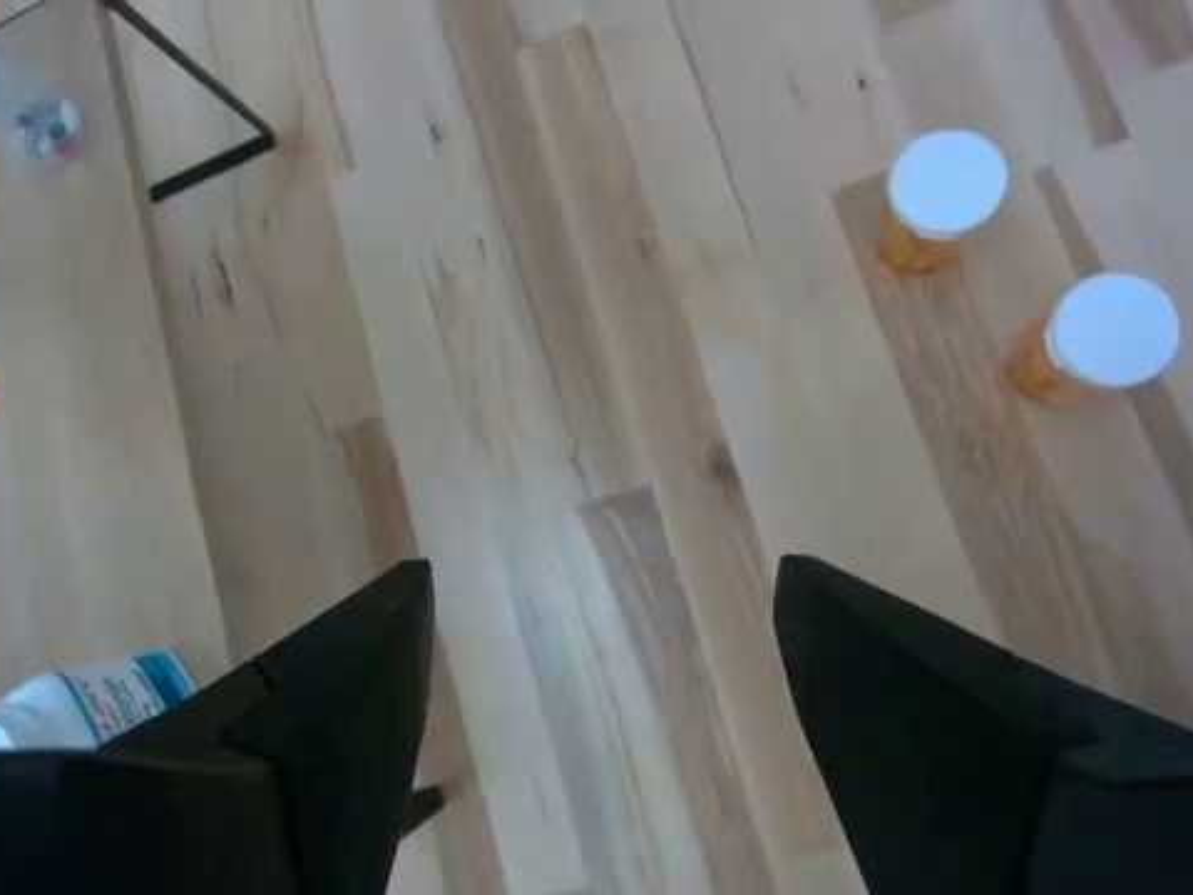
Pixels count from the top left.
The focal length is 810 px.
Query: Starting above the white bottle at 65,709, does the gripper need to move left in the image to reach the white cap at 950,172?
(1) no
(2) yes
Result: (1)
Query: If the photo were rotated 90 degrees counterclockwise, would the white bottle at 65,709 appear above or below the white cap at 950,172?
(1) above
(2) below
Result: (2)
